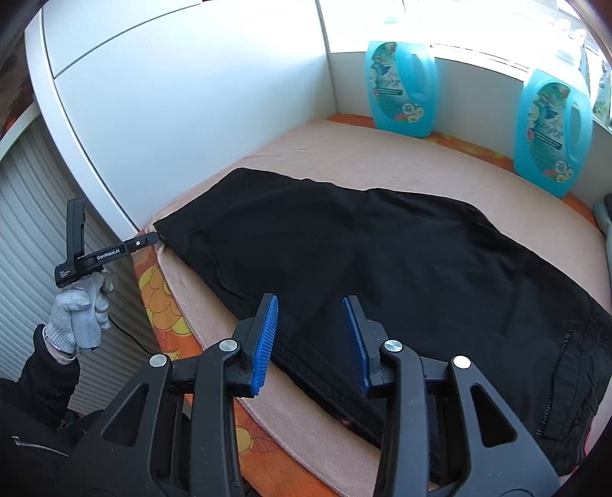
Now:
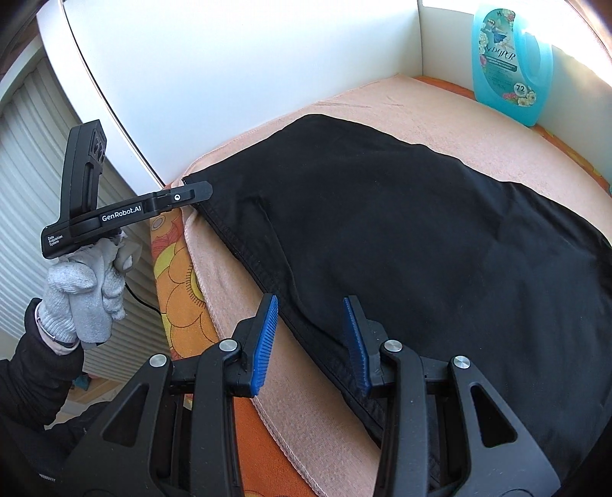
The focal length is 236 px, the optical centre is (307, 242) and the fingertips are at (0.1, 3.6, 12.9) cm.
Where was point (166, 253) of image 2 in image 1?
[146, 274]
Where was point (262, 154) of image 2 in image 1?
[204, 202]
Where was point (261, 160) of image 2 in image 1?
[203, 206]
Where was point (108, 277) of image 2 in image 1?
[98, 298]
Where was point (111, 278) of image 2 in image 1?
[100, 299]
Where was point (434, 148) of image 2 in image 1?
[318, 178]
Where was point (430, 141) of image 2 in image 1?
[317, 173]
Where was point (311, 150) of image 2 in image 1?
[233, 196]
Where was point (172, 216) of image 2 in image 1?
[148, 250]
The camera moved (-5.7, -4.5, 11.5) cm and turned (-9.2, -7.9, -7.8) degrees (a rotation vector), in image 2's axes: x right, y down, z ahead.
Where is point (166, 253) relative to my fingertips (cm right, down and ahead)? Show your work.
In image 1: (146, 274)
Lens distortion: large, but it has little effect on this depth
With the camera's turn undone = (146, 274) rotated by (9.2, 7.9, 7.8) degrees = (190, 217)
Disparity in y = 217 - 253 = -36 px
Pixels from centre = 217 - 242 = -25 px
Depth = (focal length × move down - pixels from centre × move ahead) / disparity = (236 × (-4.5) - (-25) × 11.5) / (-36) = (-1062 - (-287.5)) / (-36) = -774.5 / (-36) = 21.5 cm
Right of the camera ≈ -14.7 cm
Down from the camera ≈ 1.2 cm
From the fingertips = (right, down, depth) - fingertips = (-14.7, 1.2, 21.5) - (0.1, 3.6, 12.9) = (-14.8, -2.4, 8.6) cm
Between the fingers? no
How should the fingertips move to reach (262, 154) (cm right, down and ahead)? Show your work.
In image 1: (204, 202)
Lens distortion: too large to triangulate
Estimated depth ≈ 25.7 cm
Right of the camera ≈ -5.2 cm
Down from the camera ≈ -10.2 cm
From the fingertips = (right, down, depth) - fingertips = (-5.2, -10.2, 25.7) - (0.1, 3.6, 12.9) = (-5.3, -13.8, 12.8) cm
Between the fingers? no
